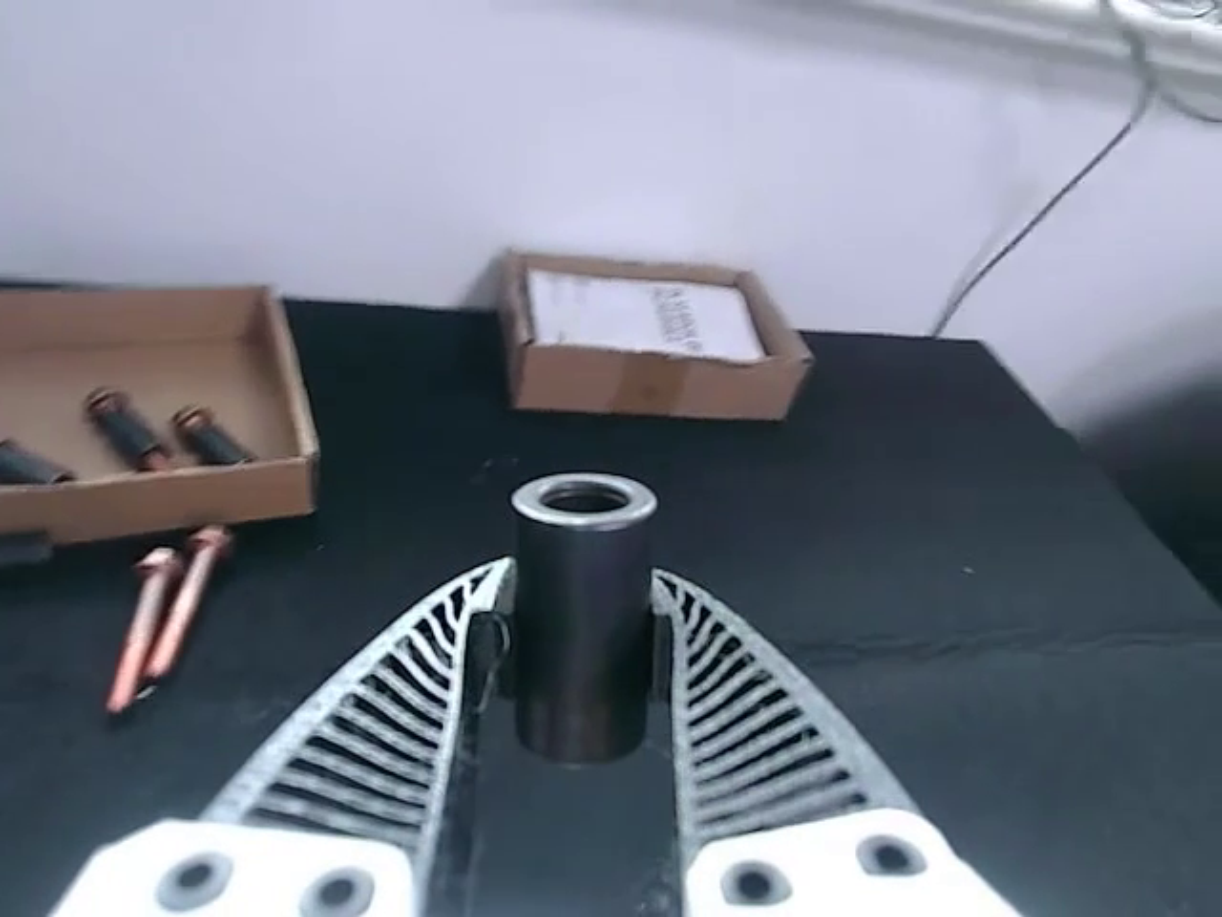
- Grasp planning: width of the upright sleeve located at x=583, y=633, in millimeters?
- It measures about 20 mm.
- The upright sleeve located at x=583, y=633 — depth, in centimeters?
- Maybe 12.2 cm.
